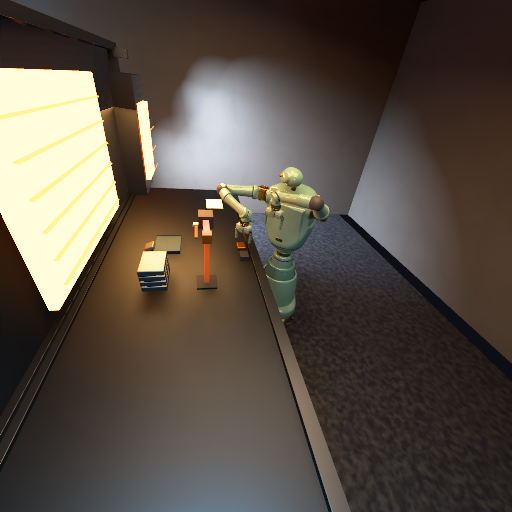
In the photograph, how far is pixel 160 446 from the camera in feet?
2.803

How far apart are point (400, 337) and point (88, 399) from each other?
2592mm

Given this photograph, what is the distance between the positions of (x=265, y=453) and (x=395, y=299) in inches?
104.48

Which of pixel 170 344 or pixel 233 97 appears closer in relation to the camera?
pixel 170 344

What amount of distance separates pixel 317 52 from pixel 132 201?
3104 millimetres

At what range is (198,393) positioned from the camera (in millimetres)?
1011

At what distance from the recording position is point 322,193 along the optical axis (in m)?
4.569

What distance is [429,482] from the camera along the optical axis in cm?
156.2

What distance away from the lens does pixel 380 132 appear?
402.6 centimetres

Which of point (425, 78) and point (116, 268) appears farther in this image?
point (425, 78)

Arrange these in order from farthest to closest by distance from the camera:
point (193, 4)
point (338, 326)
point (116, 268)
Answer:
point (193, 4)
point (338, 326)
point (116, 268)

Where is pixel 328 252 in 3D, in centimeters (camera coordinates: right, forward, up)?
(105.6, 368.3, 5.1)

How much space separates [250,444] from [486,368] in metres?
2.585

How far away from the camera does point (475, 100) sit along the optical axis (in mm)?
2654

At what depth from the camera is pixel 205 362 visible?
3.686 feet

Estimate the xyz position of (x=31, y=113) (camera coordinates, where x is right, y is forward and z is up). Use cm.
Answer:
(-83.0, 93.5, 52.7)

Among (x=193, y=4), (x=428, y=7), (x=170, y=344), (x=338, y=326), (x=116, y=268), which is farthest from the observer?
(x=428, y=7)

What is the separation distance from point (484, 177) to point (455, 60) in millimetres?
1427

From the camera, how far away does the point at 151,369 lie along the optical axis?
3.510 feet

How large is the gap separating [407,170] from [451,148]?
63.0cm

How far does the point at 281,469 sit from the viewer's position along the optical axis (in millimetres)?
840

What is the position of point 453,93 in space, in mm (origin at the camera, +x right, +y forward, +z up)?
(2248, 2878, 1849)

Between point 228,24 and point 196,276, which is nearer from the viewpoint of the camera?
point 196,276
